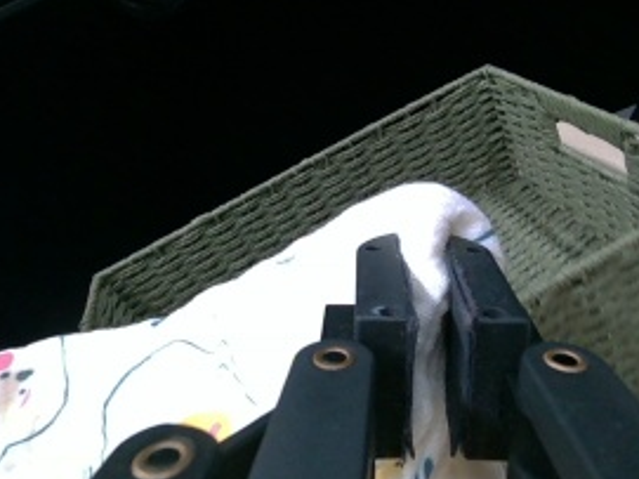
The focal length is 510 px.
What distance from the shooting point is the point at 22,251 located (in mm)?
1079

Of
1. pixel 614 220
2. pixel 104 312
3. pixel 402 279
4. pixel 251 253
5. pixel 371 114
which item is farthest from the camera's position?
pixel 371 114

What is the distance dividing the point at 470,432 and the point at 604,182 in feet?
1.072

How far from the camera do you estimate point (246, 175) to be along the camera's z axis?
44.76 inches

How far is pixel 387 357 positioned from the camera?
7.5 centimetres

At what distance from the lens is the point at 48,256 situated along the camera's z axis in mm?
1099

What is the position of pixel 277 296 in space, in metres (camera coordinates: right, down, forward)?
(-0.011, 0.015, 0.142)

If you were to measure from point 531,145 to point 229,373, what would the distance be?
374mm

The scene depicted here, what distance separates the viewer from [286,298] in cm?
13.7

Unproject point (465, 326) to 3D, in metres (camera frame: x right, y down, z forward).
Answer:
(0.022, 0.013, 0.077)

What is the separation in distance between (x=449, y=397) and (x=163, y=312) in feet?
1.366

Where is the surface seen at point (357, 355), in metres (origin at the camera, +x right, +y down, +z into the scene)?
(0.005, 0.016, 0.069)

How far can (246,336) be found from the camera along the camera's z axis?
0.453ft

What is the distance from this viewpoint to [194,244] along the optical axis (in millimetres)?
449

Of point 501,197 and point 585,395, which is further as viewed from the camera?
point 501,197

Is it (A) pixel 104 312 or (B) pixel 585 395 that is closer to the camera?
(B) pixel 585 395

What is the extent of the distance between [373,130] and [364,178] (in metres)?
0.043

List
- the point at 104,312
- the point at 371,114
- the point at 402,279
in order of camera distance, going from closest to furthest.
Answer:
the point at 402,279 → the point at 104,312 → the point at 371,114

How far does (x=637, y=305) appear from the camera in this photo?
23.6 centimetres

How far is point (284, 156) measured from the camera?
1.136m

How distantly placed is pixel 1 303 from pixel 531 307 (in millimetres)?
1159

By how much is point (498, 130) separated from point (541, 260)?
0.451 feet
